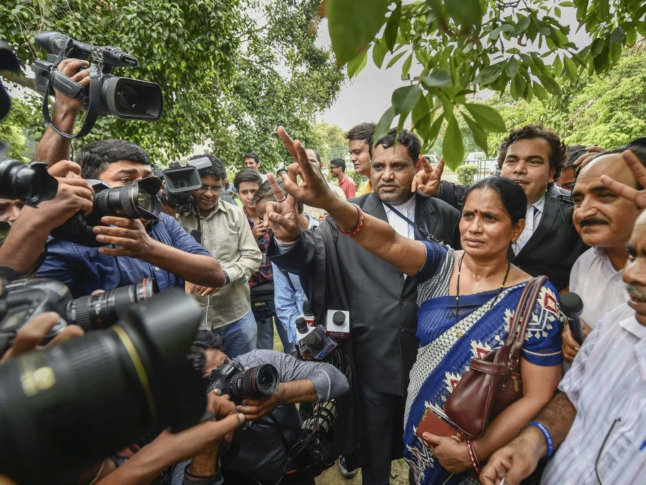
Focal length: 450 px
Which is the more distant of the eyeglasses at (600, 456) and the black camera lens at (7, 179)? I think the eyeglasses.
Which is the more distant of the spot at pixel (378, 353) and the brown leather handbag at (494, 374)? I think the spot at pixel (378, 353).
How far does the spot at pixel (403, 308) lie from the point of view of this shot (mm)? That's 1468 mm.
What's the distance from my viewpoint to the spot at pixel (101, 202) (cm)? The depth is 103 cm.
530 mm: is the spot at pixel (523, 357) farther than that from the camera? Yep
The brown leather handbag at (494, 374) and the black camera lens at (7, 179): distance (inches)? It comes to 38 in.
